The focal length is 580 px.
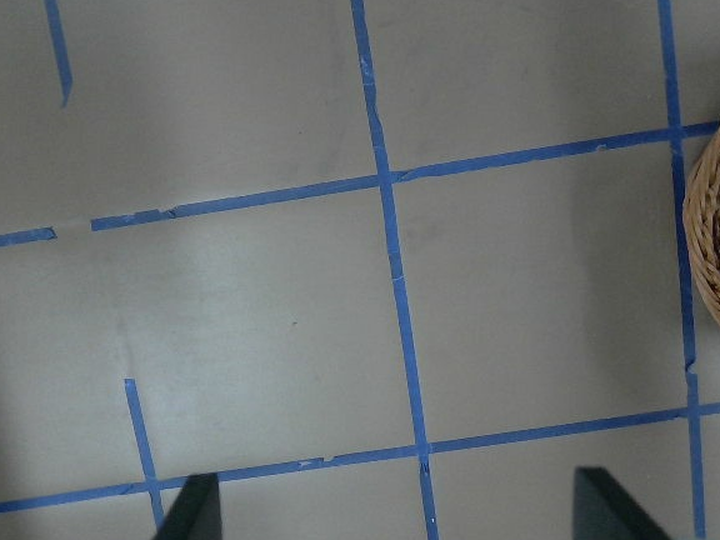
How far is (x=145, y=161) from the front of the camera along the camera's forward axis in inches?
18.78

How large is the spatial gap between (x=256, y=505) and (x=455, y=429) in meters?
0.19

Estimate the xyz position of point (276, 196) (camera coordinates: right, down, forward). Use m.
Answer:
(-0.069, -0.061, 0.481)

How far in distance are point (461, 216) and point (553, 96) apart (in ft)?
0.39

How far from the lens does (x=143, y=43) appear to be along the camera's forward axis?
46.2 cm

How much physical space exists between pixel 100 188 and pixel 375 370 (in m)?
0.28

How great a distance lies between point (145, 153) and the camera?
0.48m

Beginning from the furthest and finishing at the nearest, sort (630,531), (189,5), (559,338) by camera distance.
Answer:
(559,338), (189,5), (630,531)

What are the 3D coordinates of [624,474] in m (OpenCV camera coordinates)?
(0.237, 0.183, 0.521)

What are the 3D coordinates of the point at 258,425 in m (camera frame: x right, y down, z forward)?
(-0.090, 0.138, 0.513)

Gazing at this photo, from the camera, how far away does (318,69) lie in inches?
18.33

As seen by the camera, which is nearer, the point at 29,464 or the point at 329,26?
the point at 329,26

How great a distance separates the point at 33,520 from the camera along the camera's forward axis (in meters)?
0.53

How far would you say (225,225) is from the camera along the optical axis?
485 mm

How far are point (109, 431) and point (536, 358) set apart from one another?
383 mm

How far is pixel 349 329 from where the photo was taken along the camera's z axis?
499 mm

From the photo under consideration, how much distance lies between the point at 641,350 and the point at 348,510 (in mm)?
295

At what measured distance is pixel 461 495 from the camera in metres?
0.52

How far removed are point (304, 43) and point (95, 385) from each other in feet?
1.13

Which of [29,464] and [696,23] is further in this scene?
[29,464]

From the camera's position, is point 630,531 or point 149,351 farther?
point 149,351

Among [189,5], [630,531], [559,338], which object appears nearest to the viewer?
[630,531]

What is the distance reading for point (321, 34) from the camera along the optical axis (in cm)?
46.1
